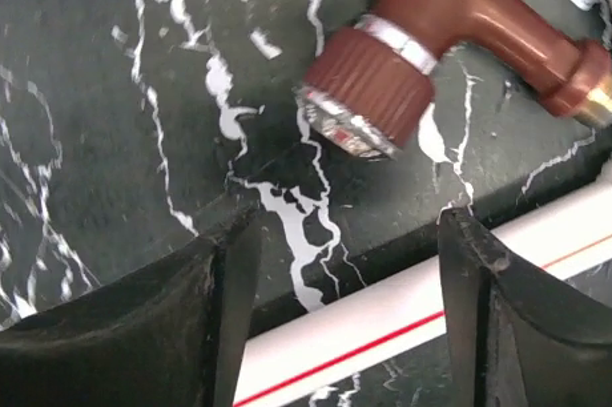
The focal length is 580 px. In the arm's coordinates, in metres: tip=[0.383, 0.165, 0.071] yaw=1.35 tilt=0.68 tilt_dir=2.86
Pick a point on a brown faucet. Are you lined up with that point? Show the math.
Brown faucet: at (445, 3)
Going straight down, the gripper lands at: (345, 170)
Offset right in the picture ≈ 0.029 m
Offset up in the picture ≈ 0.057 m
Picture right, in the arm's axes = (cos(yaw), sin(yaw)) = (cos(1.35), sin(1.35)) = (0.219, 0.976)
Picture up, in the arm's axes = (-sin(yaw), cos(yaw)) = (-0.976, 0.219)
Move = offset right × picture right + offset up × picture up = 0.029 × (0.219, 0.976) + 0.057 × (-0.976, 0.219) = (-0.049, 0.041) m
New position = tip + move = (0.383, 0.165) + (-0.049, 0.041) = (0.334, 0.206) m
Distance to move = √((-0.049)² + 0.041²) = 0.064 m
Lined up (within 0.02 m)? 0.064 ≥ 0.02, so no
